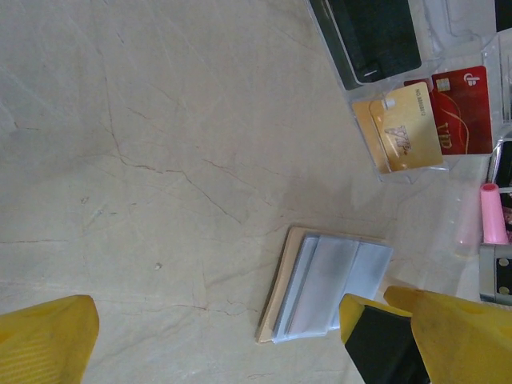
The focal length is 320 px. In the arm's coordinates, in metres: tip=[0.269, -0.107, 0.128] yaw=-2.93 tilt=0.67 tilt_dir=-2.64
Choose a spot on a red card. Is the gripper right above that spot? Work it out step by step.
Red card: pixel (462, 108)
Spot straight below the gripper: (134, 213)
Offset right in the image ≈ 0.236 m
Offset up in the image ≈ 0.057 m
Image right, in the arm's axes = (cos(yaw), sin(yaw)) = (cos(-2.93), sin(-2.93)) = (-0.978, -0.210)
Image up, in the arm's axes = (-sin(yaw), cos(yaw)) = (0.210, -0.978)
Move = offset right × image right + offset up × image up = 0.236 × (-0.978, -0.210) + 0.057 × (0.210, -0.978) = (-0.219, -0.105) m
Goal = tip + move = (0.269, -0.107) + (-0.219, -0.105) = (0.050, -0.212) m
Length of the move = √((-0.219)² + (-0.105)²) = 0.243 m
Lined up (within 0.02 m)? 0.243 ≥ 0.02, so no
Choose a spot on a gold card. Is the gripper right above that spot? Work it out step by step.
Gold card: pixel (398, 128)
Spot straight below the gripper: (134, 213)
Offset right in the image ≈ 0.208 m
Offset up in the image ≈ 0.040 m
Image right, in the arm's axes = (cos(yaw), sin(yaw)) = (cos(-2.93), sin(-2.93)) = (-0.978, -0.210)
Image up, in the arm's axes = (-sin(yaw), cos(yaw)) = (0.210, -0.978)
Move = offset right × image right + offset up × image up = 0.208 × (-0.978, -0.210) + 0.040 × (0.210, -0.978) = (-0.195, -0.083) m
Goal = tip + move = (0.269, -0.107) + (-0.195, -0.083) = (0.074, -0.190) m
Length of the move = √((-0.195)² + (-0.083)²) = 0.212 m
Lined up (within 0.02 m)? 0.212 ≥ 0.02, so no
